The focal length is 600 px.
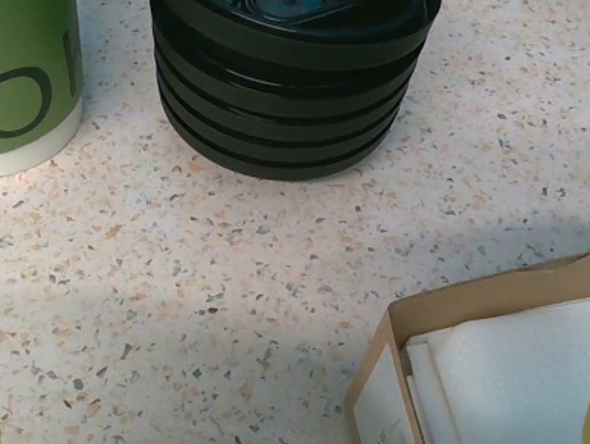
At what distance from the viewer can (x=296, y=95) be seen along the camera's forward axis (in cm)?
16.8

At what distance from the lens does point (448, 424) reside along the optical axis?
12.7 cm

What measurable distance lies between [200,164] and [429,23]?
94 millimetres

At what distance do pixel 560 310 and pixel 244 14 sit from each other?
0.109m

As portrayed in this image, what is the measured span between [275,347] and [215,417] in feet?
0.087

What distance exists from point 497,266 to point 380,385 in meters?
0.088

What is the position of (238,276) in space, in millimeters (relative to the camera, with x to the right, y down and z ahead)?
(-18, 17, 192)

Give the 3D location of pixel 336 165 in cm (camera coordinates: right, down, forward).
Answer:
(1.4, -1.9, 20.2)

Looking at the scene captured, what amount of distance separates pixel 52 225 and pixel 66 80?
4.9 centimetres

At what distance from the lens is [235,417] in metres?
0.166

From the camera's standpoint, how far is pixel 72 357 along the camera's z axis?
17.2cm

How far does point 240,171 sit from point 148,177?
0.116 feet

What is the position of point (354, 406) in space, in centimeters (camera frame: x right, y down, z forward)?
(1.5, 4.8, 16.0)

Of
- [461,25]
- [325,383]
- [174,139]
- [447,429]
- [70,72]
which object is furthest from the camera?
[461,25]

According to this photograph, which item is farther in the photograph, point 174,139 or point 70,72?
point 174,139

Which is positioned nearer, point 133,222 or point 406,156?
point 133,222

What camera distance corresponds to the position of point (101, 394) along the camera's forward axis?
0.546ft

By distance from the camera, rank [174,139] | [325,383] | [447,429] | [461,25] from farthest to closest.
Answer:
[461,25] > [174,139] > [325,383] > [447,429]

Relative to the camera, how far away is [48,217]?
198 millimetres

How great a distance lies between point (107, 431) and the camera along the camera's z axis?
161 millimetres

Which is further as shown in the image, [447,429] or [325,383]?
[325,383]

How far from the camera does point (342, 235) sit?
0.671 feet

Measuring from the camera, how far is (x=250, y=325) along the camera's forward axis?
0.598 ft
